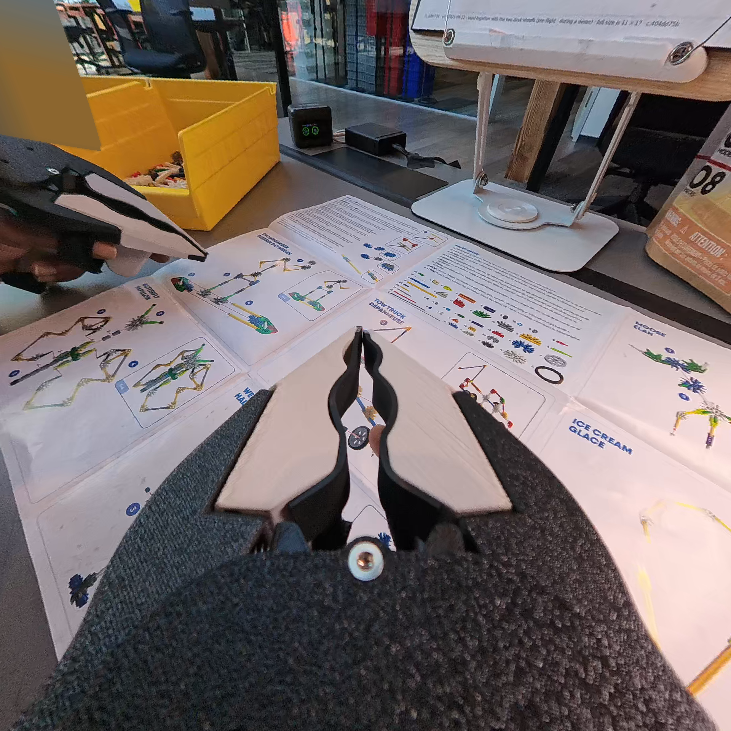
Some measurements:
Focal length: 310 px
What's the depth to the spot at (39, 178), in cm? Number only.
22.3
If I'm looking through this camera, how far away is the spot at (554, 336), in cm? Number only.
26.2
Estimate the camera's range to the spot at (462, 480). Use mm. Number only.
70
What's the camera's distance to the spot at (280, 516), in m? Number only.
0.063
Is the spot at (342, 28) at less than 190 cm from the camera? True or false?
false
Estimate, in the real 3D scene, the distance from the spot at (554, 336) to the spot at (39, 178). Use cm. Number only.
41.6
